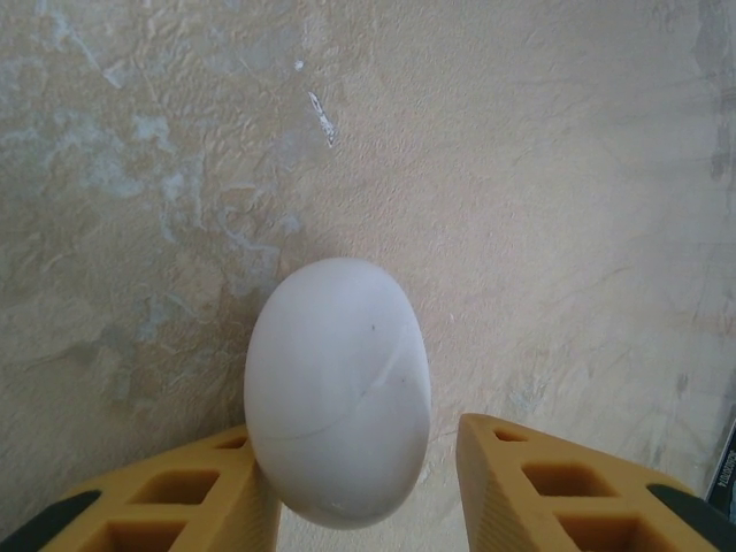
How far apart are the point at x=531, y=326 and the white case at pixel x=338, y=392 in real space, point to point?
They're about 12.0 centimeters apart.

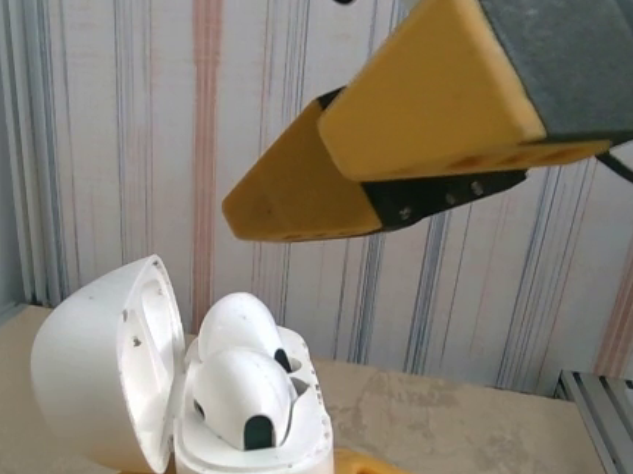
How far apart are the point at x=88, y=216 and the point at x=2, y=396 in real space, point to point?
They're about 30.0 centimeters apart.

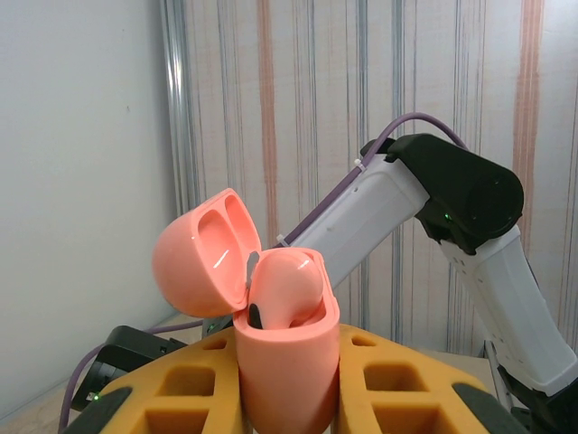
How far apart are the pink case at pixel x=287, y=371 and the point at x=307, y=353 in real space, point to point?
They're about 0.5 centimeters apart.

